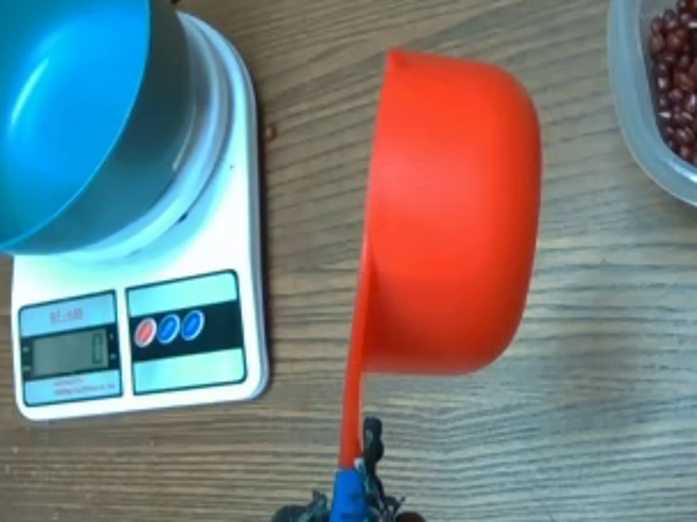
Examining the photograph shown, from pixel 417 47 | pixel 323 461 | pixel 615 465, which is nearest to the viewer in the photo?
pixel 615 465

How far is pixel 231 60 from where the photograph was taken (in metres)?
0.393

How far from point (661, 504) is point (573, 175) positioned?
142 millimetres

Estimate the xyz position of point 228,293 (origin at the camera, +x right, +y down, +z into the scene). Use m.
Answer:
(-0.057, 0.016, 0.365)

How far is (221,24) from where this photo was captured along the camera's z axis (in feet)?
1.420

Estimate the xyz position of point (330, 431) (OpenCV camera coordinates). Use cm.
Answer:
(-0.8, 8.0, 35.0)

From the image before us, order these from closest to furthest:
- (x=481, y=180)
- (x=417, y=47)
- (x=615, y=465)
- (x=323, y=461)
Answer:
(x=481, y=180) < (x=615, y=465) < (x=323, y=461) < (x=417, y=47)

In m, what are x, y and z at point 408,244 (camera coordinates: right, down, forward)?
(0.009, -0.002, 0.115)

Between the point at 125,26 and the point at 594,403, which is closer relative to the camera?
the point at 594,403

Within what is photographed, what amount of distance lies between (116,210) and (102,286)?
70mm

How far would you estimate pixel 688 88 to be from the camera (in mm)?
276

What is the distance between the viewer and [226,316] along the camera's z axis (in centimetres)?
36.4

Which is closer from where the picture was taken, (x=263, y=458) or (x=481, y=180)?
(x=481, y=180)

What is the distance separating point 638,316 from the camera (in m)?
0.306

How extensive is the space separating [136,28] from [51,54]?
56mm

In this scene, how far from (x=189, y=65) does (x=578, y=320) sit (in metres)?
0.220

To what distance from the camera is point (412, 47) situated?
0.379 meters

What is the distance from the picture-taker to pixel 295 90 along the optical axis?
402mm

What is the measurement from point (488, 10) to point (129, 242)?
211 millimetres

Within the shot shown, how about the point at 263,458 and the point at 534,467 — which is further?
the point at 263,458

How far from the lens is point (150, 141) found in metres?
0.327

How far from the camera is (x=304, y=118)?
39.5 cm

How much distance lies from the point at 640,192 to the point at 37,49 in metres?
0.321
